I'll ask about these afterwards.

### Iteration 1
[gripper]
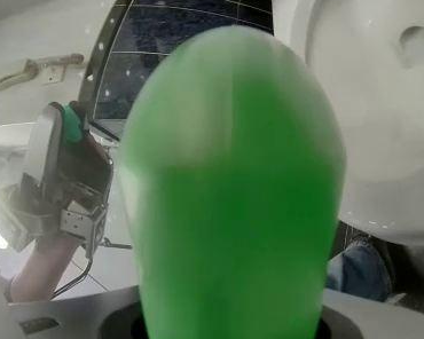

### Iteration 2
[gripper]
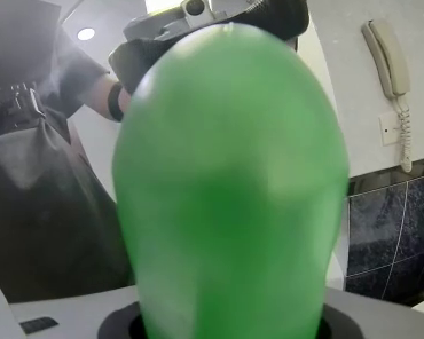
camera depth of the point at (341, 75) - 36.5 centimeters
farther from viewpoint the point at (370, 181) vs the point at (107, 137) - the point at (107, 137)
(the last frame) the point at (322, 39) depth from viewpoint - 35.3 centimeters
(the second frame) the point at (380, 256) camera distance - 45.1 centimeters
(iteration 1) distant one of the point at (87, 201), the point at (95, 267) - the point at (95, 267)
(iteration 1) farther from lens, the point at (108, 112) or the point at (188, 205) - the point at (108, 112)
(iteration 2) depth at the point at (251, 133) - 4.4 centimeters
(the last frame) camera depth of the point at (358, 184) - 42.5 centimeters
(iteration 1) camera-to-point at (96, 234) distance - 19.4 centimeters
